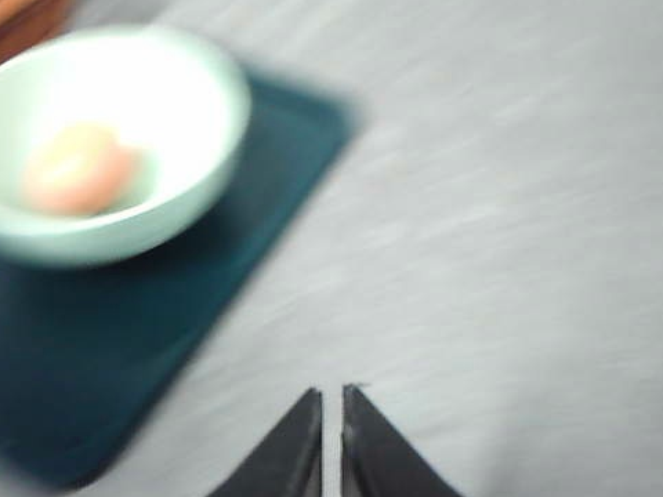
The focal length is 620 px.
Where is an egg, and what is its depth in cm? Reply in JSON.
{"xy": [78, 176], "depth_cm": 30.4}
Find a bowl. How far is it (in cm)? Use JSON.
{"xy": [160, 86], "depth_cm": 33.9}
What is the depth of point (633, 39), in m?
0.470
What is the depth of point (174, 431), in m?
0.268
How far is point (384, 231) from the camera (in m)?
0.343
